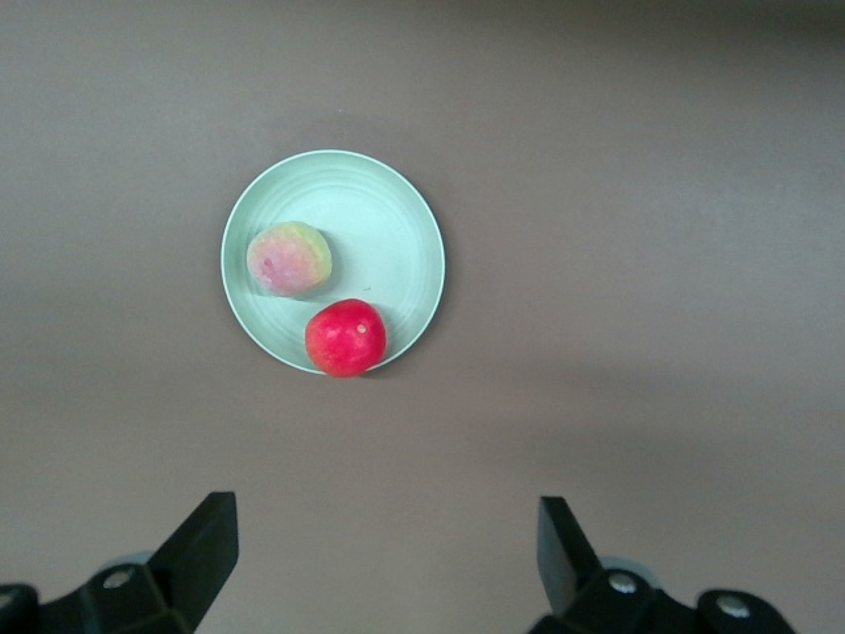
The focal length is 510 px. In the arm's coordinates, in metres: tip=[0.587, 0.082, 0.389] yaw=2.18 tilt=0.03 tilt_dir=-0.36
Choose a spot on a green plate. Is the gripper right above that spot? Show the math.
Green plate: at (376, 223)
Going straight down, the gripper lands at: (420, 330)
Error right in the picture ≈ -0.043 m
Error up in the picture ≈ 0.109 m
Picture right, in the arm's axes = (cos(yaw), sin(yaw)) = (cos(2.18), sin(2.18)) = (-0.572, 0.820)
Picture up, in the arm's axes = (-sin(yaw), cos(yaw)) = (-0.820, -0.572)
Move = error right * picture right + error up * picture up = -0.043 * (-0.572, 0.820) + 0.109 * (-0.820, -0.572) = (-0.065, -0.098) m
Target = tip + move = (0.587, 0.082) + (-0.065, -0.098) = (0.522, -0.016) m
Length of the move = sqrt((-0.065)^2 + (-0.098)^2) = 0.118 m
Lined up (within 0.02 m)? 0.118 >= 0.02, so no
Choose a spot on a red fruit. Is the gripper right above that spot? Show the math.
Red fruit: at (345, 336)
Going straight down, the gripper lands at: (420, 330)
Error right in the picture ≈ -0.069 m
Error up in the picture ≈ 0.003 m
Picture right, in the arm's axes = (cos(yaw), sin(yaw)) = (cos(2.18), sin(2.18)) = (-0.572, 0.820)
Picture up, in the arm's axes = (-sin(yaw), cos(yaw)) = (-0.820, -0.572)
Move = error right * picture right + error up * picture up = -0.069 * (-0.572, 0.820) + 0.003 * (-0.820, -0.572) = (0.037, -0.058) m
Target = tip + move = (0.587, 0.082) + (0.037, -0.058) = (0.624, 0.024) m
Length of the move = sqrt(0.037^2 + (-0.058)^2) = 0.069 m
Lined up (within 0.02 m)? 0.069 >= 0.02, so no
